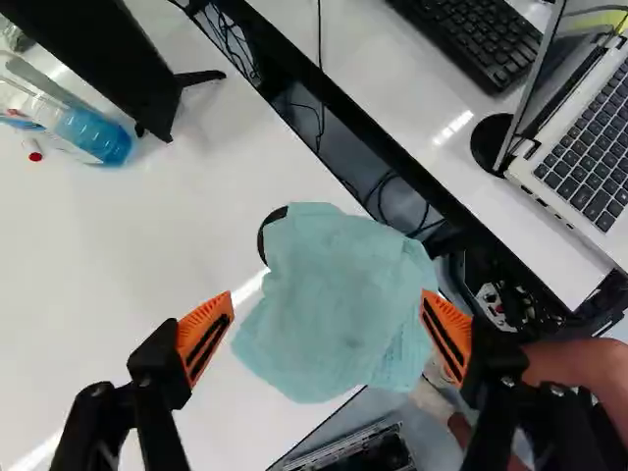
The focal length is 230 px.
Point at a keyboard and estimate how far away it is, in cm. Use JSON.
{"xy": [472, 40], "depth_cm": 29.1}
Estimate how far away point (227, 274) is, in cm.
29.8
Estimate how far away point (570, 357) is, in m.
0.560
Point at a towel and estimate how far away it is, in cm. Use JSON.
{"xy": [343, 294], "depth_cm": 23.9}
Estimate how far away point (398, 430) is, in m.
0.865
